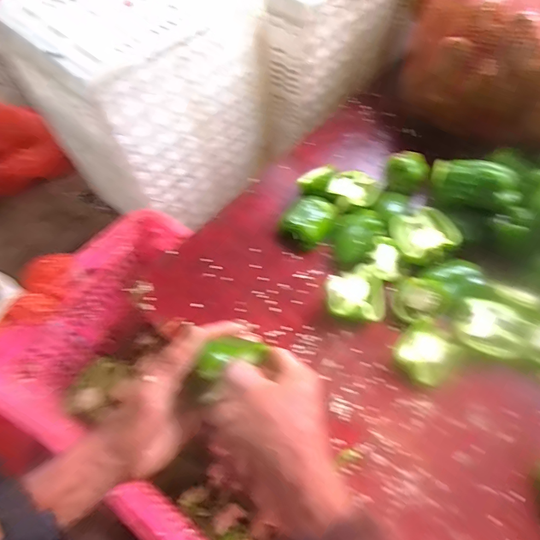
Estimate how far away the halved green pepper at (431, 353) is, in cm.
52.2
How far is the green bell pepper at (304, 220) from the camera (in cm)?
64.3
